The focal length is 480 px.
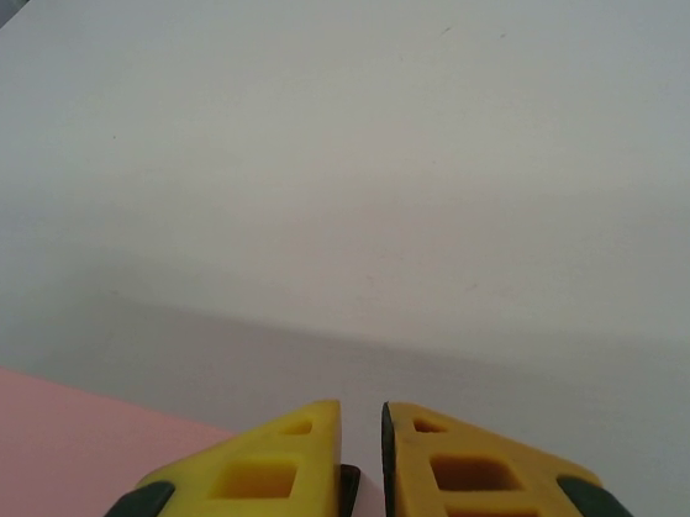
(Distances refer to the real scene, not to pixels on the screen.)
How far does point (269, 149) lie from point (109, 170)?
0.114 metres

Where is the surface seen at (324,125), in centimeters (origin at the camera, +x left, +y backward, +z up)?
(1.3, -29.2, 8.1)

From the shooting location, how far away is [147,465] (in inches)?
7.93

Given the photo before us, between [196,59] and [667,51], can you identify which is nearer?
[667,51]

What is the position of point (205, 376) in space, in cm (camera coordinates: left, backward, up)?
(6.2, -21.7, -5.2)

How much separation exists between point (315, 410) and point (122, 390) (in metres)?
0.170

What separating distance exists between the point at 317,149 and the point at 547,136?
12.6 centimetres

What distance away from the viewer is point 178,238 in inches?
10.62

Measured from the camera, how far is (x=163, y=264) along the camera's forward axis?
0.261 metres

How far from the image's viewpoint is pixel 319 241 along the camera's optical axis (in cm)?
24.3

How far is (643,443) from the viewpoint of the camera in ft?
0.522

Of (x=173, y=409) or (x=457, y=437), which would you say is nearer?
(x=457, y=437)

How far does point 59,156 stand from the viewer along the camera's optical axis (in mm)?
345

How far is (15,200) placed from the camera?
0.329m

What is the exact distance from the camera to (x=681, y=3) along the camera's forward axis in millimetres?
272

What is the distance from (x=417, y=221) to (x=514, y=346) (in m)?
0.076

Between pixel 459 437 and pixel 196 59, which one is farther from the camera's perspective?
pixel 196 59

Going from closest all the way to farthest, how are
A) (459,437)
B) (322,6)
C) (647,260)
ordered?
(459,437)
(647,260)
(322,6)

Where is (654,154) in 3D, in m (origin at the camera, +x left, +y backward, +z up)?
(-0.147, -0.220, 0.049)

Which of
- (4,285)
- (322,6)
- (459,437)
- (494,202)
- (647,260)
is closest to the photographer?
(459,437)

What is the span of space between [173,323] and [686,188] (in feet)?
0.806

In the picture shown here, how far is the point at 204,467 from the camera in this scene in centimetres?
7.0

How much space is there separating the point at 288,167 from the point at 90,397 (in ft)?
0.503
